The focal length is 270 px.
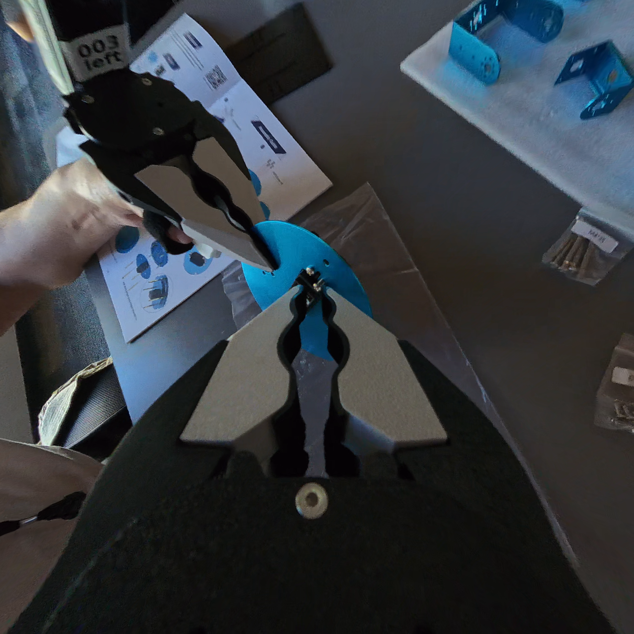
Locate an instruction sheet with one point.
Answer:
(291, 173)

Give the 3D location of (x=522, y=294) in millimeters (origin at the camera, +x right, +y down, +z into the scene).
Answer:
(156, -17, 202)

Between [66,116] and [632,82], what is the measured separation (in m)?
0.380

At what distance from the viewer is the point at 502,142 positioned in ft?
0.752

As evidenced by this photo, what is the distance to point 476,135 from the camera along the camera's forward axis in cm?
23.8

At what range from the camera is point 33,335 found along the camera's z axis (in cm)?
151.4

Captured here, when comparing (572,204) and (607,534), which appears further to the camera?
(572,204)

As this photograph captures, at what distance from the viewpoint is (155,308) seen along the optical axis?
0.984ft

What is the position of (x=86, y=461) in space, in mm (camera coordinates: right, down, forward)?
(-346, 216, 398)

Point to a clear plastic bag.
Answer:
(394,257)

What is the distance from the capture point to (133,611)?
38 mm

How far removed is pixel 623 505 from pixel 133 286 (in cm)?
45.9

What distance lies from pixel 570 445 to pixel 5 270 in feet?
1.912

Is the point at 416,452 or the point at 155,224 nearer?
the point at 416,452

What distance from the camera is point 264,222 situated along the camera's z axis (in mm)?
170

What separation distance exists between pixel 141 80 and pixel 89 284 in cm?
26.2

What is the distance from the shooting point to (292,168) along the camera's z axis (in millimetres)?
289

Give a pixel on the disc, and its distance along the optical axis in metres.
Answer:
(291,247), 0.169 metres

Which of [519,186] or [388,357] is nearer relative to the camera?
[388,357]

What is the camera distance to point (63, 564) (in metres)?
0.045
